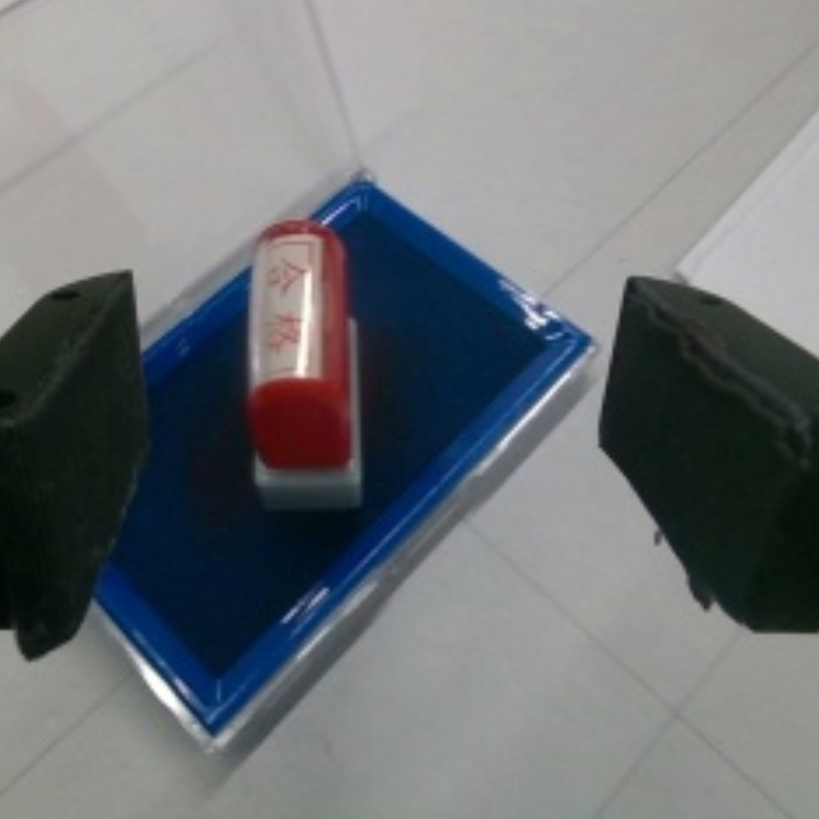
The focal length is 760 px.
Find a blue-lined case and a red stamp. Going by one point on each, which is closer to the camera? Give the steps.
Blue-lined case: at (460, 362), depth ~ 19.7 cm
Red stamp: at (302, 355), depth ~ 13.7 cm
Depths: 13.7 < 19.7
Closer to the camera: red stamp
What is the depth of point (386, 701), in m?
0.173
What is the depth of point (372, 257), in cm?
21.4
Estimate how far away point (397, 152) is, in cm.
25.2
